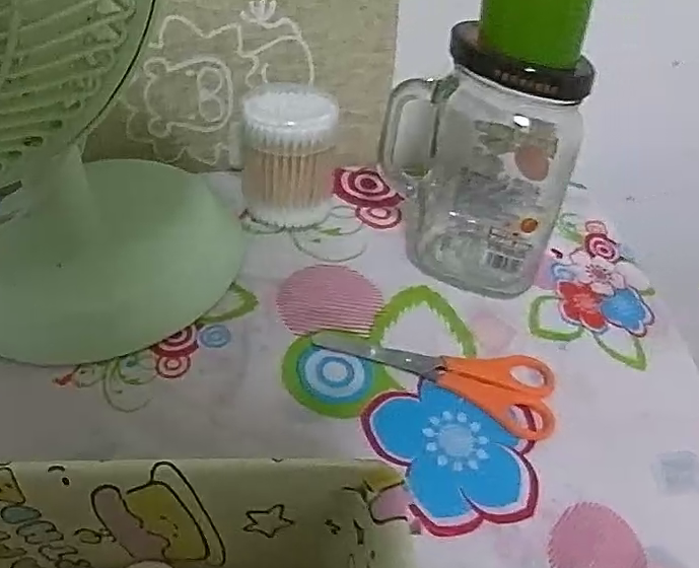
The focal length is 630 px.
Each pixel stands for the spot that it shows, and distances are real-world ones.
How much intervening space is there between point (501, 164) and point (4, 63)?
223 millimetres

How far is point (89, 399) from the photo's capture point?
27.3 centimetres

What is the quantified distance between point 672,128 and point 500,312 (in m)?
0.275

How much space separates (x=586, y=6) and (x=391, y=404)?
21.3 cm

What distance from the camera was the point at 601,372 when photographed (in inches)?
12.81

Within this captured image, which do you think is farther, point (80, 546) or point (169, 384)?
point (169, 384)

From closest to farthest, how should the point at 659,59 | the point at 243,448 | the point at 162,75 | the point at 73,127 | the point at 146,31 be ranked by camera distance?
the point at 146,31 < the point at 73,127 < the point at 243,448 < the point at 162,75 < the point at 659,59

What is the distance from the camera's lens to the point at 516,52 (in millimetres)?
271

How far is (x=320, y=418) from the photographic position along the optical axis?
0.279m

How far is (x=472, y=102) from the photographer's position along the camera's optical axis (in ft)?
0.964

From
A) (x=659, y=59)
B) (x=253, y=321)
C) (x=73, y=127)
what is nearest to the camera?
(x=73, y=127)

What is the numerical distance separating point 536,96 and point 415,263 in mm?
131

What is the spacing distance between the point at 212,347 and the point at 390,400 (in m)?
0.091

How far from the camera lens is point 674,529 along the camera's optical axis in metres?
0.259

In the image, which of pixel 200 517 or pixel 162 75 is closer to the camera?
pixel 200 517

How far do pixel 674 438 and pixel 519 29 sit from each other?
214 millimetres

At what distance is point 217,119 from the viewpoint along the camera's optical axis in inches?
16.24

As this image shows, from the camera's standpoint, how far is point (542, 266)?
0.387 metres

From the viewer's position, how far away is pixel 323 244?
37.3cm

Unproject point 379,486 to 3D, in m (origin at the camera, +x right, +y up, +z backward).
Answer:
(0.008, -0.050, -0.151)

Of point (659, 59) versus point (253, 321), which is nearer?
point (253, 321)

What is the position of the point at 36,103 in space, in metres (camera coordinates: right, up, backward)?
(-0.094, 0.063, -0.177)

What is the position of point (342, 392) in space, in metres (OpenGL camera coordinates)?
(-0.003, -0.051, -0.291)
